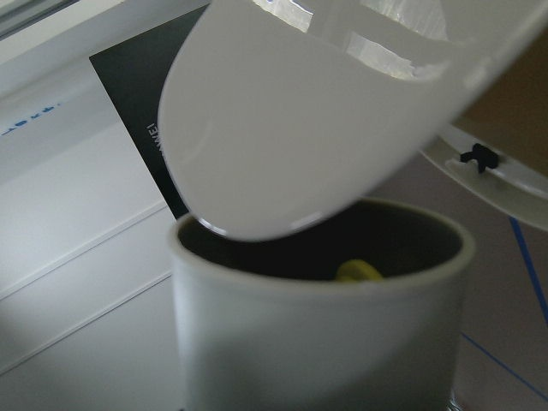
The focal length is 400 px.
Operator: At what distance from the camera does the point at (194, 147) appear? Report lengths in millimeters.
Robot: 104 millimeters
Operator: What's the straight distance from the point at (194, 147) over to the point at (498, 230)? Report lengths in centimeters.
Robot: 41.2 centimeters
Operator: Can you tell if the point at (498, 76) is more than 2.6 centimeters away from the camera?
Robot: Yep
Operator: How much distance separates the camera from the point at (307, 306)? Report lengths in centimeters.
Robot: 8.4 centimeters
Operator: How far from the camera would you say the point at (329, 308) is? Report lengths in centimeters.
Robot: 8.4 centimeters
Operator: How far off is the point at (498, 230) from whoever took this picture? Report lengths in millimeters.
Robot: 421 millimeters
